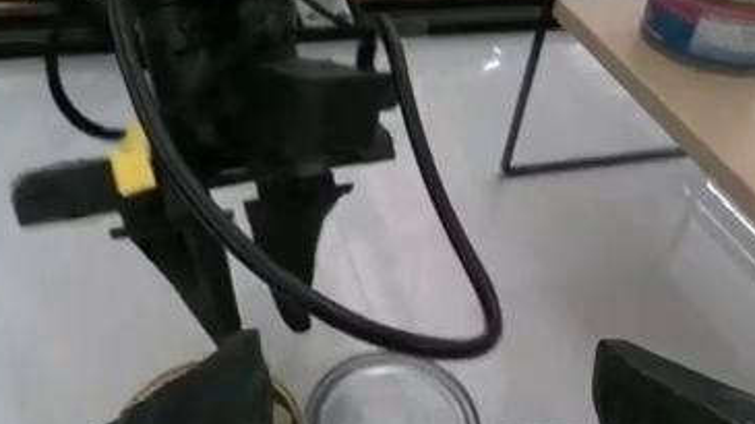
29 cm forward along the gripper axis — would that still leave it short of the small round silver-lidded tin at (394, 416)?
No
